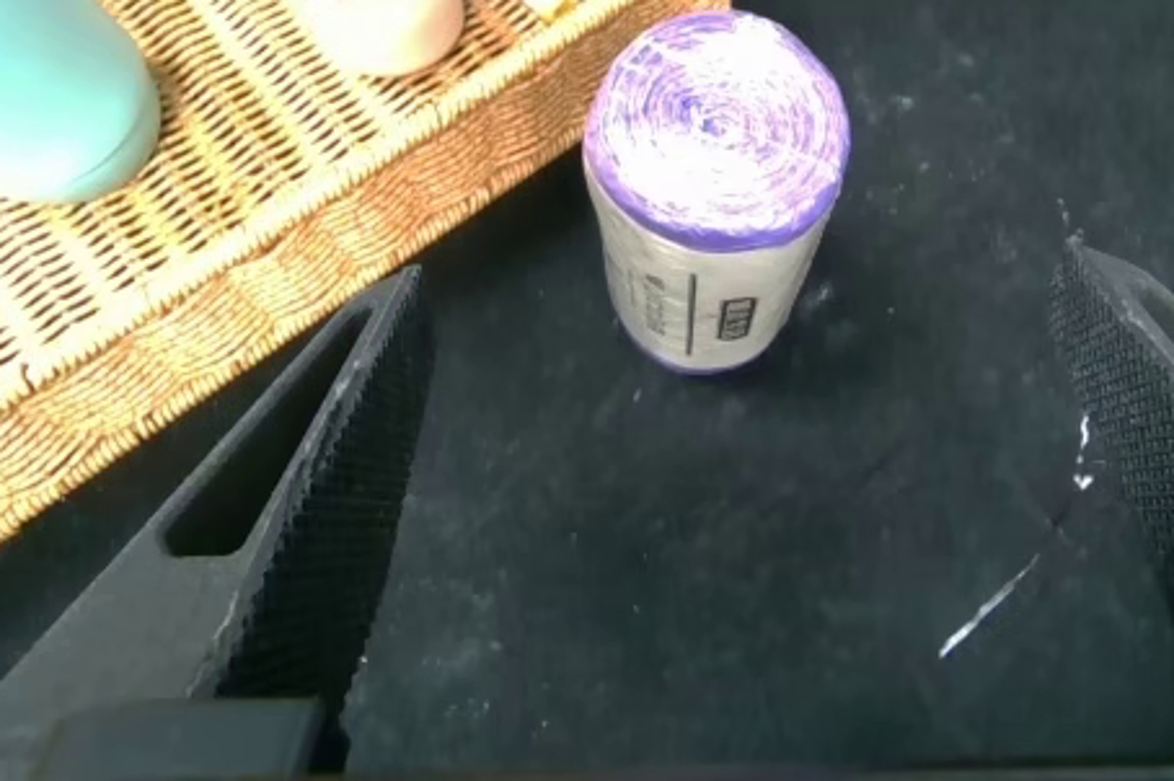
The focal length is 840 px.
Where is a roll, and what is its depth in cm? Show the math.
Position in the image: (717, 148)
Edge pixels: (585, 138), (820, 234)
Apparent size = √((820 − 585)² + (234 − 138)²) = 254 px
Actual size ≈ 6.0 cm
Depth = focal length × actual size ÷ apparent size = 840 × 6.0 ÷ 254 = 19.8 cm
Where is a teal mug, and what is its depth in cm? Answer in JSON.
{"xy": [9, 91], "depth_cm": 23.7}
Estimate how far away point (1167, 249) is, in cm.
31.9
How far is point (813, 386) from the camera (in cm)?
29.6
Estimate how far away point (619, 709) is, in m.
0.26
